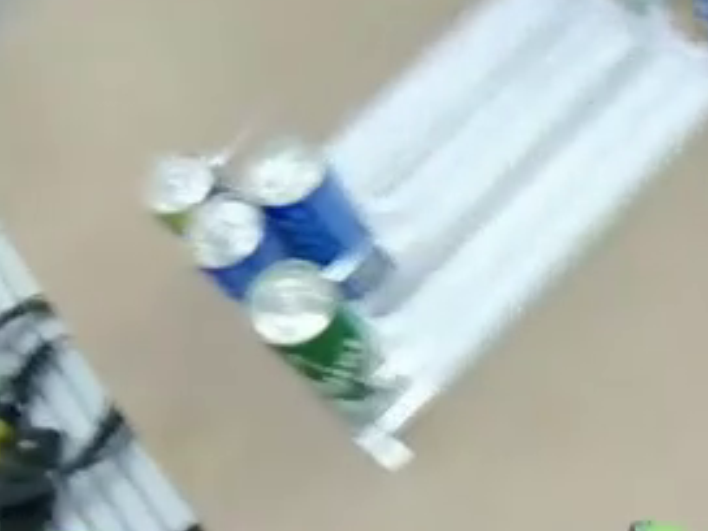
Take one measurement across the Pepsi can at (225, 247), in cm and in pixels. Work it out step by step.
Real size ≈ 4.8 cm
Endpoints: (204, 269), (261, 212)
Size in the image = √((261 − 204)² + (269 − 212)²) = 81 px
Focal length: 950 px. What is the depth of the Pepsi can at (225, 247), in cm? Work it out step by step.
Depth = focal length × real size ÷ size in the image = 950 × 4.8 ÷ 81 = 56.3 cm
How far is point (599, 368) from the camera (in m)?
0.59
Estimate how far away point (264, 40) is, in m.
0.84
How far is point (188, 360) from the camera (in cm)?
70.4
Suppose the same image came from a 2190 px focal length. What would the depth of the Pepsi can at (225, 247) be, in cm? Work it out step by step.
Depth = focal length × real size ÷ size in the image = 2190 × 4.8 ÷ 81 = 129.8 cm
